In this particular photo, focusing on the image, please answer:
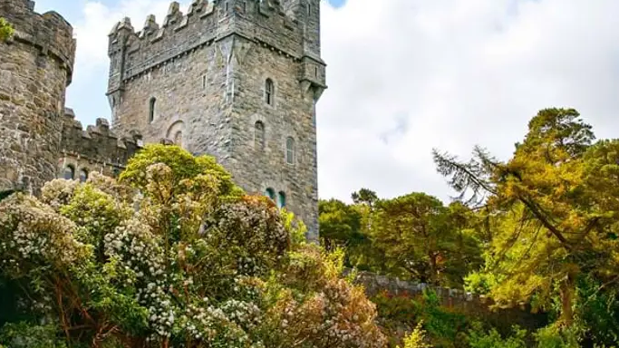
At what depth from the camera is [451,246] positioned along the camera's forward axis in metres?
35.7

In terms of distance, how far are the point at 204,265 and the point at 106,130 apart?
1676 centimetres

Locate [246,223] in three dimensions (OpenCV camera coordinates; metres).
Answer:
(-1.00, 0.77, 12.96)

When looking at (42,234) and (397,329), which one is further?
(397,329)

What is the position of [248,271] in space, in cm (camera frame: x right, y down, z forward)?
(-97, 155, 1314)

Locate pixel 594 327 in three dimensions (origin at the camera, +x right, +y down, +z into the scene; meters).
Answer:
(9.47, 5.08, 27.61)

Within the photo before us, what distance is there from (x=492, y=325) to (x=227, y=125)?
12.0 m

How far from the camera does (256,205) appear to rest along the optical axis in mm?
13251

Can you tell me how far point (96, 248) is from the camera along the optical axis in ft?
41.6

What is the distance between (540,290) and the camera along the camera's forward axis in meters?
28.3

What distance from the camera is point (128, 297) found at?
38.8 feet

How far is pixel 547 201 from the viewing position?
26.4m

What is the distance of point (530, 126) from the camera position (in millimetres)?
28909

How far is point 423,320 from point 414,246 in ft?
34.5

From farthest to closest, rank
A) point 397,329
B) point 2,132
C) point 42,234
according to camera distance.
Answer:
point 397,329 → point 2,132 → point 42,234

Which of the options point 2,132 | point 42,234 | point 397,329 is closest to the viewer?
point 42,234

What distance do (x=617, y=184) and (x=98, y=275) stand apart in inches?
724

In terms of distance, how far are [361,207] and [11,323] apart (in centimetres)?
2997

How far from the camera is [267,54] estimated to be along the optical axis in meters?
33.2

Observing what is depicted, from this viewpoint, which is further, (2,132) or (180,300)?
(2,132)

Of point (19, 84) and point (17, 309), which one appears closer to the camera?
point (17, 309)

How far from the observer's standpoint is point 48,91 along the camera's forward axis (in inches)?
674

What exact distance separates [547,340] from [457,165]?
20.7 ft
